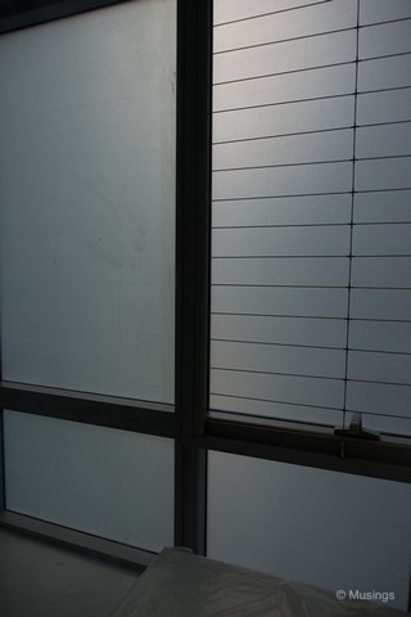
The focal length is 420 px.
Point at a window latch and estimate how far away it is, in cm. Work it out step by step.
Pixel: (357, 429)
Edges: (334, 428), (379, 435)
Span in pixels = √((379 − 334)² + (435 − 428)²) = 46 px
Real span ≈ 12.0 cm
Distance from the camera = focal length × real span ÷ span in pixels = 420 × 12.0 ÷ 46 = 109.6 cm
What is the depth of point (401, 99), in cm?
108.4
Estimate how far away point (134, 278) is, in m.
1.387
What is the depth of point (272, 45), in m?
1.172
